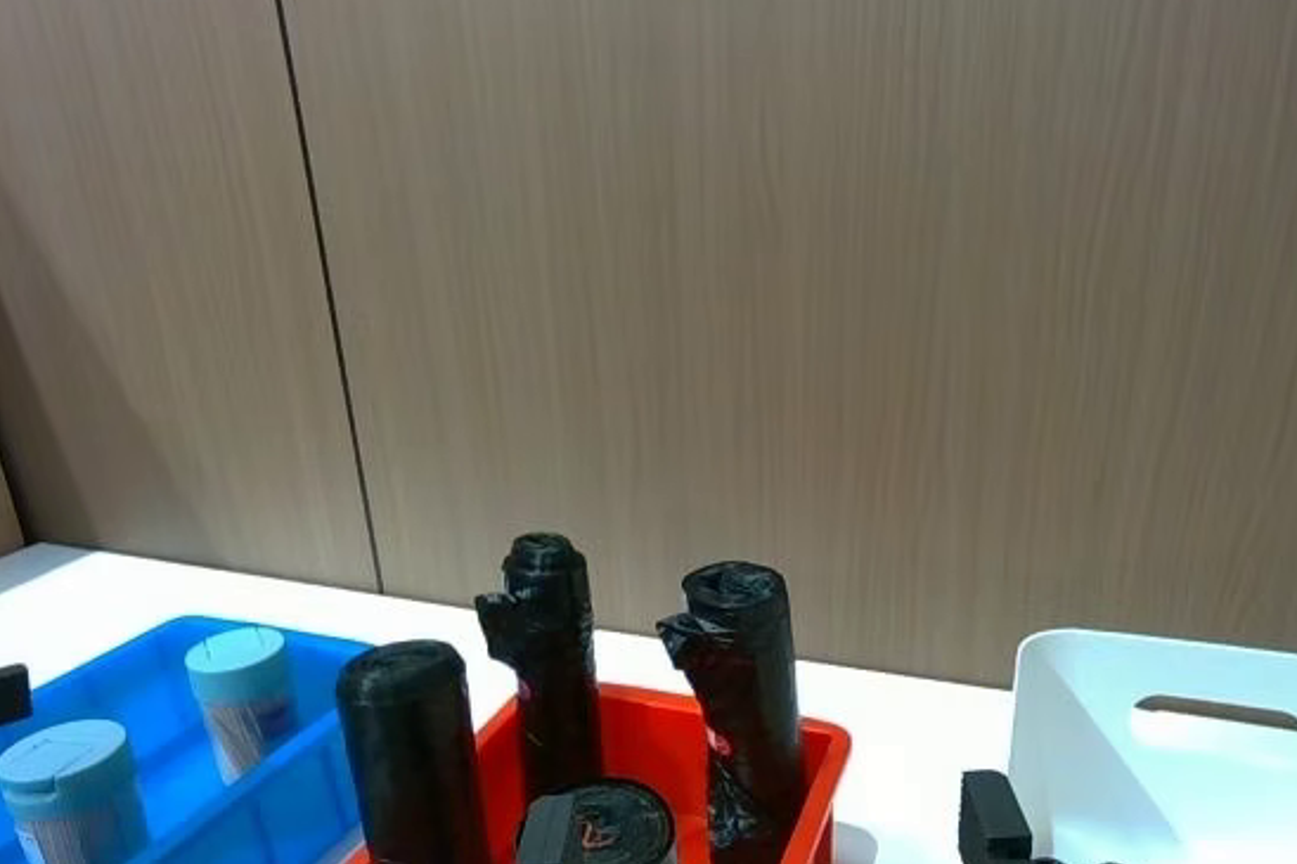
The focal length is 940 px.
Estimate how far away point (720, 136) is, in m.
0.552
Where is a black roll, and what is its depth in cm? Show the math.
Pixel: (403, 694)
Edge pixels: (366, 842), (483, 824)
Span in the image = √((483 − 366)² + (842 − 824)²) = 118 px
Physical span ≈ 4.2 cm
Depth = focal length × physical span / span in the image = 940 × 4.2 / 118 = 33.5 cm
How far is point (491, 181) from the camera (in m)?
0.605
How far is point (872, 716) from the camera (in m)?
0.598
